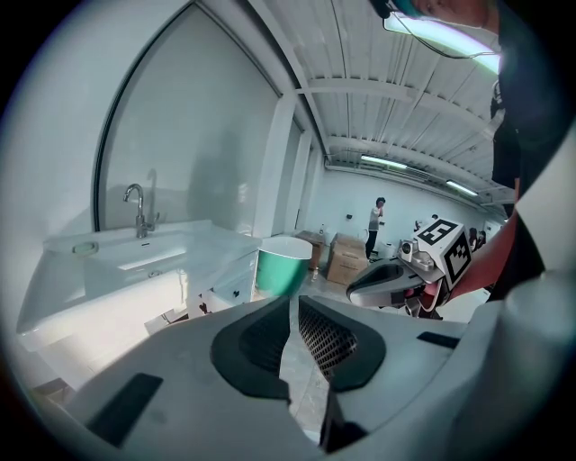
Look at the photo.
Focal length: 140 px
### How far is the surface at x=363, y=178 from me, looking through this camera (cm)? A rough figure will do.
404cm.

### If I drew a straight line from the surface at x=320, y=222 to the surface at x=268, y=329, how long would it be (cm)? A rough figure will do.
471cm.

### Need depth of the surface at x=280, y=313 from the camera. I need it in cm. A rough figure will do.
9cm.

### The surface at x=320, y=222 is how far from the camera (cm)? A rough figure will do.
465cm.

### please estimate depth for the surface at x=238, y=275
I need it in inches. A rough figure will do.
25in.

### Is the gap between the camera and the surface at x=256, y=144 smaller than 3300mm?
Yes.

